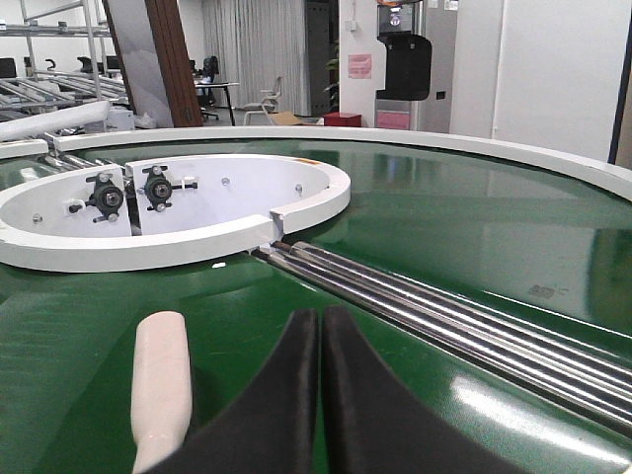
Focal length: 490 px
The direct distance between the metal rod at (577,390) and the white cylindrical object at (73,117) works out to 74 inches.
